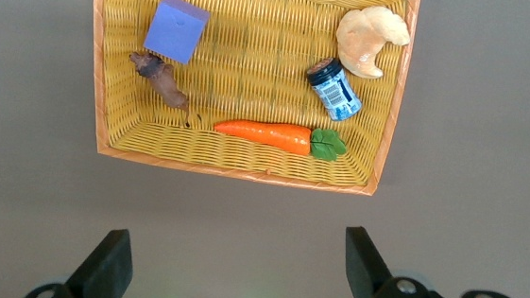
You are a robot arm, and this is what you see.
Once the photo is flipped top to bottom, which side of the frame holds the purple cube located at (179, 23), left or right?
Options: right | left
left
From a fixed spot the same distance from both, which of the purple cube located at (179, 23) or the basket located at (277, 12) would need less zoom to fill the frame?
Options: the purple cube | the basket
the basket
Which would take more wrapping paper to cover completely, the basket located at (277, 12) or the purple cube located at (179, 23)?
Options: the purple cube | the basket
the basket
